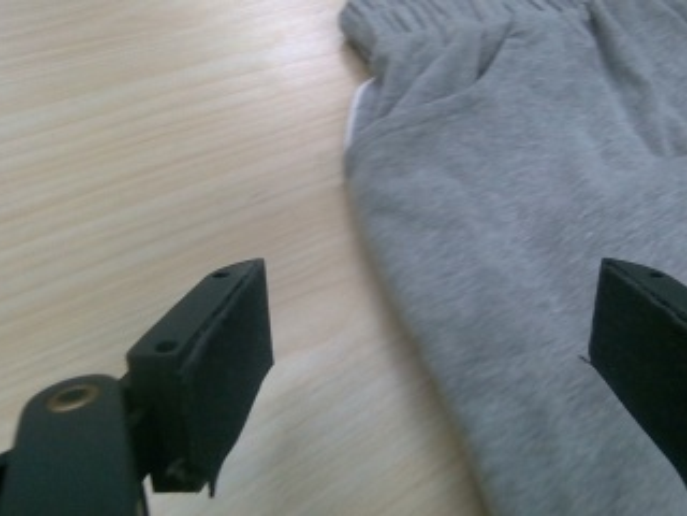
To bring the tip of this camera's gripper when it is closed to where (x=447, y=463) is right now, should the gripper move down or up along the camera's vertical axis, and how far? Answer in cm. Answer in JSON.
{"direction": "down", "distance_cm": 5.2}

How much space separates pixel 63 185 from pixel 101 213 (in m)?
0.02

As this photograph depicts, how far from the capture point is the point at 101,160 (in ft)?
0.60

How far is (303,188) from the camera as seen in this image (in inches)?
7.05

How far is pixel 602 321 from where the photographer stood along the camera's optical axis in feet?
0.31

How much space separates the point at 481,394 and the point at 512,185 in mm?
86

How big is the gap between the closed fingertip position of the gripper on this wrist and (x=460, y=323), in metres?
0.05

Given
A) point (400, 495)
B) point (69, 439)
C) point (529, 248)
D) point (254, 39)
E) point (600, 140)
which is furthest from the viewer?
point (254, 39)

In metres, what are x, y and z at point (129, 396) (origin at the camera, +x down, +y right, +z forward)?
(0.020, -0.030, 0.069)

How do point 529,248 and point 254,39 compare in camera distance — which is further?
point 254,39

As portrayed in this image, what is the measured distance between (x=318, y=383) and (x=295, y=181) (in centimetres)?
7.7

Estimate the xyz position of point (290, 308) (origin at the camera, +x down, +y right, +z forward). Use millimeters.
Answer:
(17, -17, 155)

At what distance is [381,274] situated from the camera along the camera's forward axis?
0.16m

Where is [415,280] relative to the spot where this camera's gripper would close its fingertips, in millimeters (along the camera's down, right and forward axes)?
(0, 5, 48)

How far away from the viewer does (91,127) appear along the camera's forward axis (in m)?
0.19

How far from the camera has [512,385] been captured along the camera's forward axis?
142 mm

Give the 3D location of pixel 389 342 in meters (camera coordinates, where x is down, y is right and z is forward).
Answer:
(0.027, 0.015, 0.150)

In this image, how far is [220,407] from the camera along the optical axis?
0.256 feet

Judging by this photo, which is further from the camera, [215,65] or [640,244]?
[215,65]

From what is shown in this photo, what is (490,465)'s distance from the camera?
0.429ft

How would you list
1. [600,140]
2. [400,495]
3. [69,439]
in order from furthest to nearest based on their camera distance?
1. [600,140]
2. [400,495]
3. [69,439]

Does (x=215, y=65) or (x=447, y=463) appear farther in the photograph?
(x=215, y=65)

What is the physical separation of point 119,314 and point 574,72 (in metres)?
0.22

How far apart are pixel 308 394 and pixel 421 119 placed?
0.12 metres

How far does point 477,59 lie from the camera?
0.693ft

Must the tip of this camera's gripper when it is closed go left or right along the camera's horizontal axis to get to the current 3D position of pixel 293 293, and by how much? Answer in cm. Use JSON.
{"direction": "left", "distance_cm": 3.7}

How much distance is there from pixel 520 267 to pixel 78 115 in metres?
0.18
